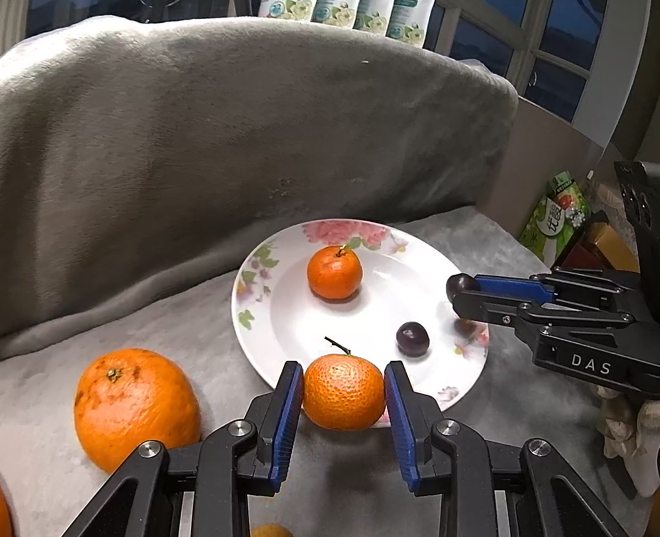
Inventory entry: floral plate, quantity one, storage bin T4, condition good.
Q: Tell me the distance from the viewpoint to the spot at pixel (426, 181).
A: It's roughly 32.1 centimeters from the lens.
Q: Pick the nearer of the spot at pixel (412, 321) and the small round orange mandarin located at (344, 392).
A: The small round orange mandarin located at (344, 392) sits closer.
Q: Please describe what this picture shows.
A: The picture shows black robotic grippers handling fruit around a floral-patterned white plate on a surface covered with soft grey fabric.
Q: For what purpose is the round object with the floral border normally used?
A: It is normally used for serving or holding food.
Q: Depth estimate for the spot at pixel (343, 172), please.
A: The camera is 25.8 centimeters from the spot at pixel (343, 172).
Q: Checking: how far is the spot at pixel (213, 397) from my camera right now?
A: 16.5 centimeters.
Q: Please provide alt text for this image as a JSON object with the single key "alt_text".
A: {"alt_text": "Two black robotic grippers holding fruit near a floral white plate on a grey fabric surface"}
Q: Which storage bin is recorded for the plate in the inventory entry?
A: Storage bin T4
